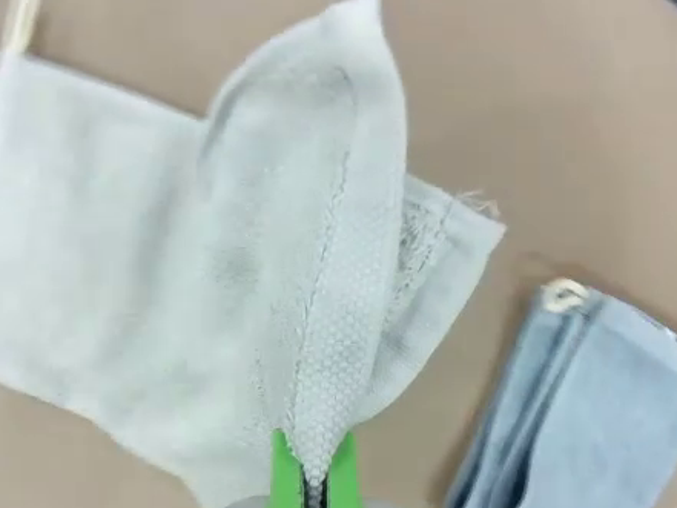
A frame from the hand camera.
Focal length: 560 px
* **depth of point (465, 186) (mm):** 310
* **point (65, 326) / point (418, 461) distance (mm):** 227
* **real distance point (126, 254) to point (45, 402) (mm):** 103
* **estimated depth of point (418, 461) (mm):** 331
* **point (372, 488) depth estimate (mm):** 328
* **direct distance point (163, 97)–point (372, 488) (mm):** 262
